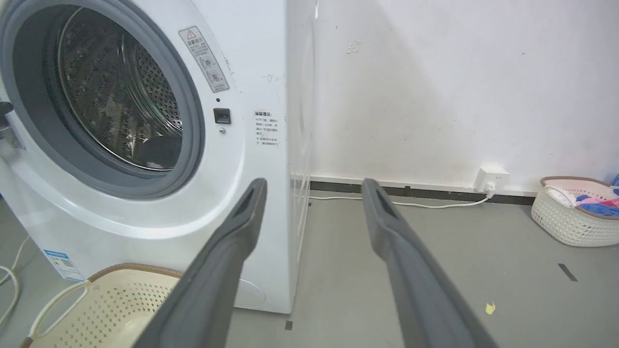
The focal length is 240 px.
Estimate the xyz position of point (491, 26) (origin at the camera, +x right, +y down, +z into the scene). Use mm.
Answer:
(538, -423, 669)

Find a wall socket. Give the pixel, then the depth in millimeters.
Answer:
[491, 177], 863 millimeters

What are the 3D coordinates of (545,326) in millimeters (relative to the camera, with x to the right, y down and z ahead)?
(573, 377, 529)

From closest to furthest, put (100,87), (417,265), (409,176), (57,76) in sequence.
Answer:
(417,265), (57,76), (100,87), (409,176)

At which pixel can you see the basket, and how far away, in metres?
(120,299), 0.506 metres

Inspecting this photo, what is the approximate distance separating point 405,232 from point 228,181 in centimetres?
34.1

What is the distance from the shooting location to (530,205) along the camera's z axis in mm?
927

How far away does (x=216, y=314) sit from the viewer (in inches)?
2.32

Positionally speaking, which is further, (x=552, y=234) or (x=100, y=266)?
(x=552, y=234)

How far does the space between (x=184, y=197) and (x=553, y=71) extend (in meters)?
1.086

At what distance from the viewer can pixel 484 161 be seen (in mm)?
864

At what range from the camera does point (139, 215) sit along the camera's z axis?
1.472 feet

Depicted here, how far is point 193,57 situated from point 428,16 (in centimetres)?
69.9

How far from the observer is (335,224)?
2.724ft

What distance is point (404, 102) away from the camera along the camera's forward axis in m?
0.795

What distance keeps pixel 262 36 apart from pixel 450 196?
0.942 metres

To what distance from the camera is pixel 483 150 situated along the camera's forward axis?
84.5 cm

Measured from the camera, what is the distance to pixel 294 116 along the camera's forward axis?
354 mm

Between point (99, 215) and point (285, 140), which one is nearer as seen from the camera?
point (285, 140)
